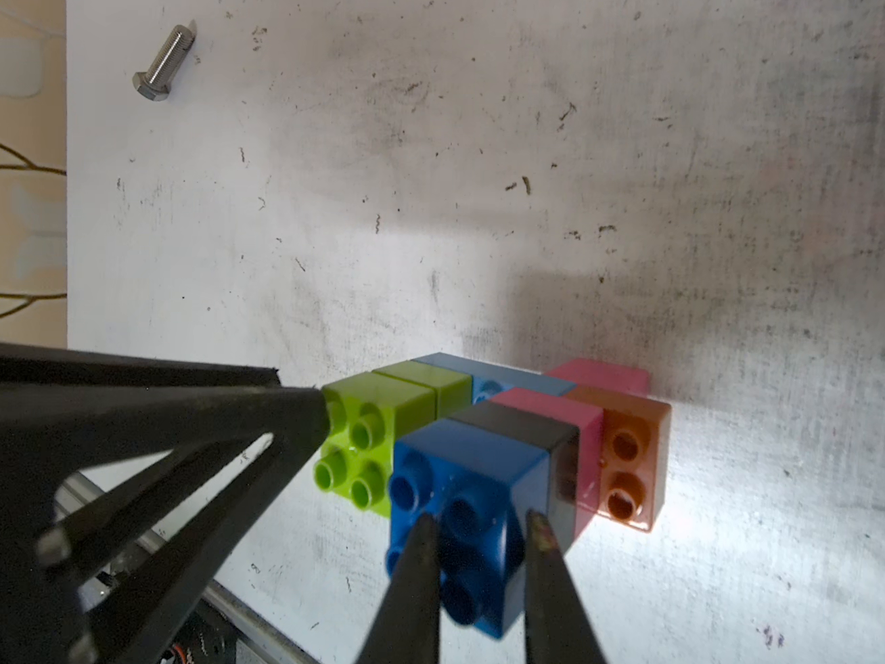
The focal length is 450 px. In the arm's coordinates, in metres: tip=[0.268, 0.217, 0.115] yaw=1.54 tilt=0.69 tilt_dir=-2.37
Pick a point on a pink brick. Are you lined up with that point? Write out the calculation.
Pink brick: pixel (579, 414)
Spot straight below the gripper: (487, 544)
Error right in the picture ≈ 0.004 m
Error up in the picture ≈ 0.015 m
Picture right, in the arm's axes = (cos(yaw), sin(yaw)) = (cos(1.54), sin(1.54)) = (0.031, 1.000)
Picture up, in the arm's axes = (-sin(yaw), cos(yaw)) = (-1.000, 0.031)
Move = error right × picture right + error up × picture up = 0.004 × (0.031, 1.000) + 0.015 × (-1.000, 0.031) = (-0.015, 0.004) m
Target = tip + move = (0.268, 0.217) + (-0.015, 0.004) = (0.253, 0.221) m
Distance to move = √((-0.015)² + 0.004²) = 0.016 m
Lined up (within 0.02 m)? 0.016 < 0.02, so yes
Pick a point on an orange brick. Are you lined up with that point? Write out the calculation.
Orange brick: pixel (638, 419)
Spot straight below the gripper: (487, 544)
Error right in the picture ≈ 0.018 m
Error up in the picture ≈ 0.014 m
Picture right, in the arm's axes = (cos(yaw), sin(yaw)) = (cos(1.54), sin(1.54)) = (0.031, 1.000)
Picture up, in the arm's axes = (-sin(yaw), cos(yaw)) = (-1.000, 0.031)
Move = error right × picture right + error up × picture up = 0.018 × (0.031, 1.000) + 0.014 × (-1.000, 0.031) = (-0.013, 0.018) m
Target = tip + move = (0.268, 0.217) + (-0.013, 0.018) = (0.255, 0.235) m
Distance to move = √((-0.013)² + 0.018²) = 0.022 m
Lined up (within 0.02 m)? 0.022 ≥ 0.02, so no
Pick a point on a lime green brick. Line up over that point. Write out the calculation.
Lime green brick: pixel (381, 405)
Spot straight below the gripper: (487, 544)
Error right in the picture ≈ -0.058 m
Error up in the picture ≈ 0.012 m
Picture right, in the arm's axes = (cos(yaw), sin(yaw)) = (cos(1.54), sin(1.54)) = (0.031, 1.000)
Picture up, in the arm's axes = (-sin(yaw), cos(yaw)) = (-1.000, 0.031)
Move = error right × picture right + error up × picture up = -0.058 × (0.031, 1.000) + 0.012 × (-1.000, 0.031) = (-0.014, -0.058) m
Target = tip + move = (0.268, 0.217) + (-0.014, -0.058) = (0.254, 0.159) m
Distance to move = √((-0.014)² + (-0.058)²) = 0.060 m
Lined up before moving (within 0.02 m)? 0.060 ≥ 0.02, so no
